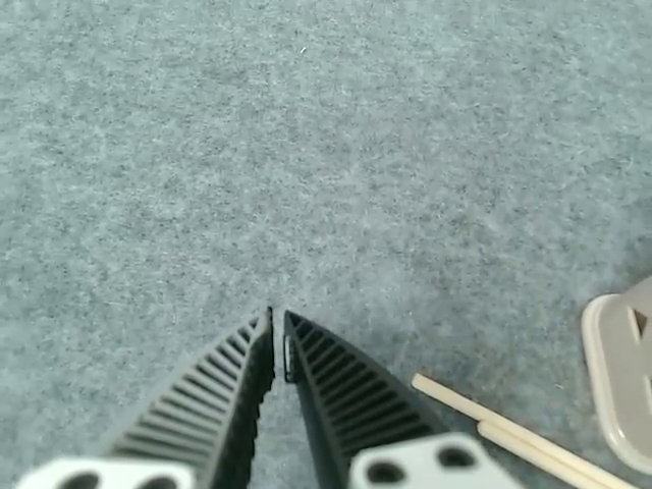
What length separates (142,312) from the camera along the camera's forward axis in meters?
0.20

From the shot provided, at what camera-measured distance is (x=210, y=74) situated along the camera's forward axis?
0.756 feet

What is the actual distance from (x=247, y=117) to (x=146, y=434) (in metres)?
0.17

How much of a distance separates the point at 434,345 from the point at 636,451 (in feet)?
0.28

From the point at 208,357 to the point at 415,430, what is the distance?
0.05m

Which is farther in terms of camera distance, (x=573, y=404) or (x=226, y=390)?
(x=573, y=404)

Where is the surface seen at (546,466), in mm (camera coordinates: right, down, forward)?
(86, 86, 176)

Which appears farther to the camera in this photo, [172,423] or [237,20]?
[237,20]

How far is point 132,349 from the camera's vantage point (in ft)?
0.62

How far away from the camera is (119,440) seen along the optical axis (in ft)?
0.28

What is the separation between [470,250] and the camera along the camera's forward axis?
21.4cm

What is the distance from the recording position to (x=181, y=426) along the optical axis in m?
0.09

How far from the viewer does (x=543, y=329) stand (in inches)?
8.14

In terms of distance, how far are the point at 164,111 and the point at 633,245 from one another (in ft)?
0.77

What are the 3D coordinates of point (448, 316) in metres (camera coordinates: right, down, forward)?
(0.057, 0.034, 0.204)

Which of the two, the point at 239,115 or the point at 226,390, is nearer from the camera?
the point at 226,390

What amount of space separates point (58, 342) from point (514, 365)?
190mm

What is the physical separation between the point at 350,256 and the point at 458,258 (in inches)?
1.96

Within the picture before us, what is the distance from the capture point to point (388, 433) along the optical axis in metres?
0.09

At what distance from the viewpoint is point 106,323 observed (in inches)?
7.56

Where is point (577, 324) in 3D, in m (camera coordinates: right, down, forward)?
(0.116, 0.039, 0.209)
